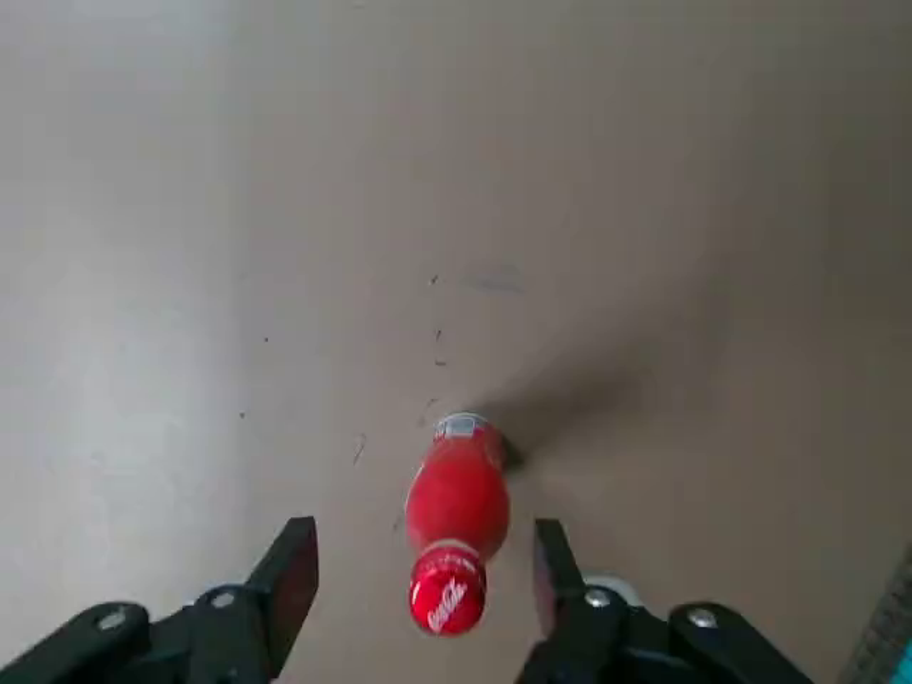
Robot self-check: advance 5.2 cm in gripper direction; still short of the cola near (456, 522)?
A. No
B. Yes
B. Yes
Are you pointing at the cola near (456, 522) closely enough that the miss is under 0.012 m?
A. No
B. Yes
A. No
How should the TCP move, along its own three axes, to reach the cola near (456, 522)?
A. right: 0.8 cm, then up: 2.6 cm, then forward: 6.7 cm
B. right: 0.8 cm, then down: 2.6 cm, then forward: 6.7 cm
B. right: 0.8 cm, then down: 2.6 cm, then forward: 6.7 cm
